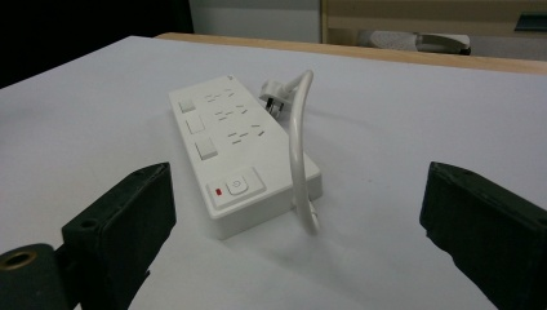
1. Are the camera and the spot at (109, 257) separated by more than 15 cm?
no
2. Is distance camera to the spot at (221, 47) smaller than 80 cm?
yes
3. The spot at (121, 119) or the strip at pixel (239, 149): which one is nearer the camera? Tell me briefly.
The closer one is the strip at pixel (239, 149).
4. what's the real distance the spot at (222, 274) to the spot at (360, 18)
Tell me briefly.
Somewhere around 147.6 cm.
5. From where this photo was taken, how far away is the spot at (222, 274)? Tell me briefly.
I'd say 17.8 cm.
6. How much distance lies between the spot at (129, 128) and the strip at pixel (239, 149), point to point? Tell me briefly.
Close to 17.2 cm.
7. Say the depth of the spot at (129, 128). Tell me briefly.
That's 33.0 cm.
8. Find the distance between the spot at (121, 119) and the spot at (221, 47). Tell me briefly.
About 24.6 cm.
